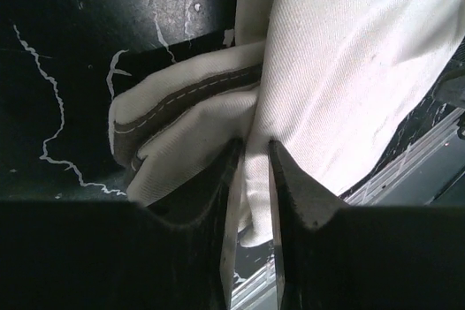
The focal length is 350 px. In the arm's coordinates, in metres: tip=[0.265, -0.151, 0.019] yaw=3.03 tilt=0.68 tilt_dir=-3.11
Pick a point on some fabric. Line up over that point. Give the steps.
Fabric: at (375, 3)
Going straight down, the gripper lands at: (254, 147)
Gap right in the image ≈ 0.051 m
Gap up in the image ≈ 0.054 m
Image right, in the arm's axes = (cos(yaw), sin(yaw)) = (cos(3.03), sin(3.03)) = (-0.994, 0.111)
Image up, in the arm's axes = (-sin(yaw), cos(yaw)) = (-0.111, -0.994)
Move = gap right × image right + gap up × image up = 0.051 × (-0.994, 0.111) + 0.054 × (-0.111, -0.994) = (-0.057, -0.048) m
Target = tip + move = (0.265, -0.151) + (-0.057, -0.048) = (0.208, -0.199) m
Length of the move = √((-0.057)² + (-0.048)²) = 0.075 m
Lined up already (within 0.02 m)? 0.075 ≥ 0.02, so no
